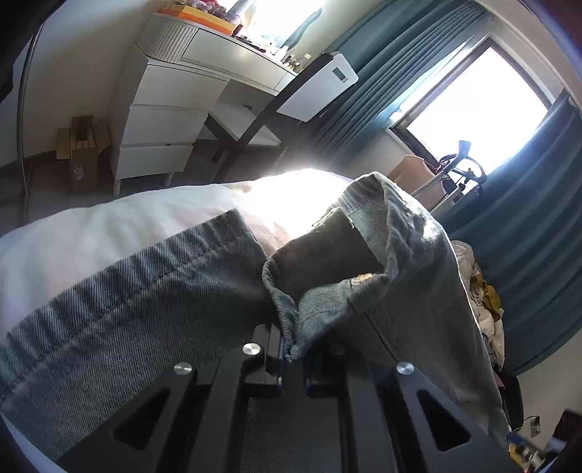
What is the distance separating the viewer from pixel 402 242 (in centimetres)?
9.5

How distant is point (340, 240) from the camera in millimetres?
120

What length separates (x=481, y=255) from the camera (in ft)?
3.42

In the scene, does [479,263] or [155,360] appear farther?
[479,263]

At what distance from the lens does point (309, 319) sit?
3.78 inches

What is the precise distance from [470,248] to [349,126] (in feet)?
3.55

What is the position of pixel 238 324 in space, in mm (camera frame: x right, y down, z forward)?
(-30, 43, 119)

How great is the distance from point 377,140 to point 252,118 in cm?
81.0

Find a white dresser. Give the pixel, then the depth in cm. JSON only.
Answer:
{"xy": [175, 120], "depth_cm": 65.0}

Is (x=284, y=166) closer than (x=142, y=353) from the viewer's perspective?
No

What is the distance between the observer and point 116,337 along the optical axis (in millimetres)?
74

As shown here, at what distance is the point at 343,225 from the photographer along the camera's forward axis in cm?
11.9

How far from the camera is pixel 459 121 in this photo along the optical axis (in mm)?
1011

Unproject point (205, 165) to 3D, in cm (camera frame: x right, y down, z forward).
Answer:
(-50.7, -49.3, 119.6)

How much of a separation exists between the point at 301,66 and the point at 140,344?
1406mm

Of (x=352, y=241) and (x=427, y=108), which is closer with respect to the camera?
(x=352, y=241)

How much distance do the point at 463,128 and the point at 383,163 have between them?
69.7 centimetres

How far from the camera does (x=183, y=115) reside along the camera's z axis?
2.145 ft
